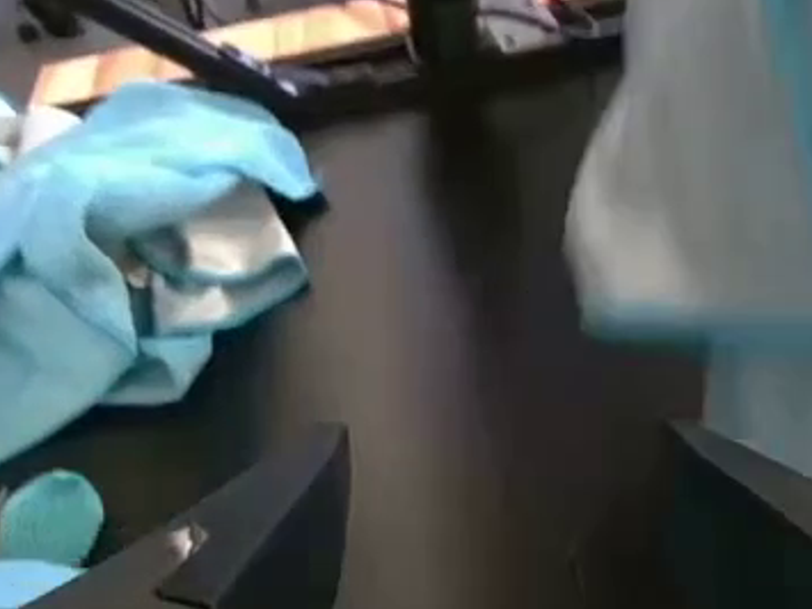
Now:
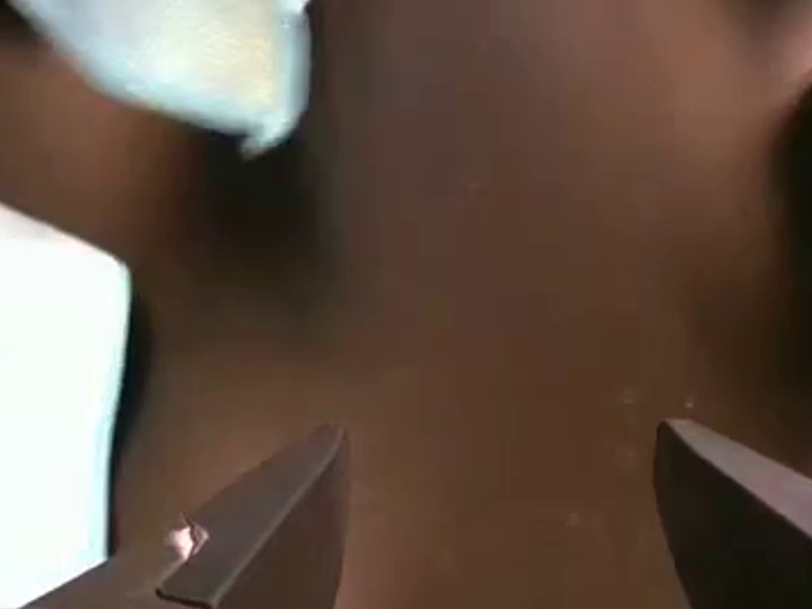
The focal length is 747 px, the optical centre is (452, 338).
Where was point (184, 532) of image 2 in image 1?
on the gripper
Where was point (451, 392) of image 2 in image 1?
out of view
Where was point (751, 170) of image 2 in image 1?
out of view
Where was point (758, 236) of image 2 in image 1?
out of view
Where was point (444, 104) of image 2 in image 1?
[540, 464]
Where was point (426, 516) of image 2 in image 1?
out of view
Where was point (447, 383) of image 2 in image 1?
out of view
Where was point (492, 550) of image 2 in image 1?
out of view
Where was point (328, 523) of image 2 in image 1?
on the gripper
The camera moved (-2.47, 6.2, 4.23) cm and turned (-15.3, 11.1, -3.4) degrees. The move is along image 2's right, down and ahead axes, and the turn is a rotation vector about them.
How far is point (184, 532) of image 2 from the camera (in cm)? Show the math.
Same point in image 1: it moves with the camera, so can't triangulate
Depth ≈ 7.1 cm
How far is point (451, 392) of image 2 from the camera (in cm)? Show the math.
Same point in image 1: out of view, so can't triangulate
Depth ≈ 25.2 cm
